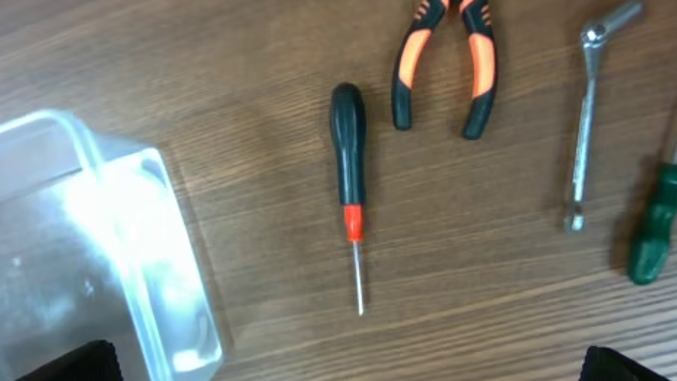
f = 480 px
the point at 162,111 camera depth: 332mm.
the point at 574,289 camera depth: 294mm.
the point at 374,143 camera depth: 310mm.
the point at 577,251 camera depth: 293mm.
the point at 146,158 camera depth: 334mm.
